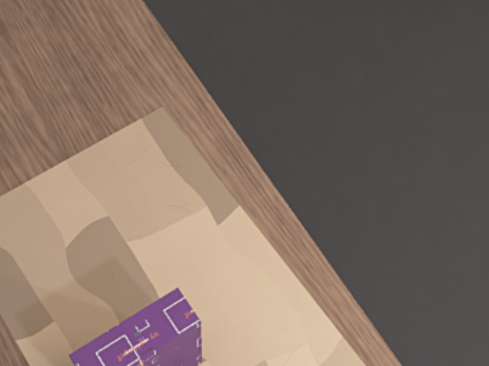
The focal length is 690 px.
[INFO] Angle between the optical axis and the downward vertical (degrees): 28
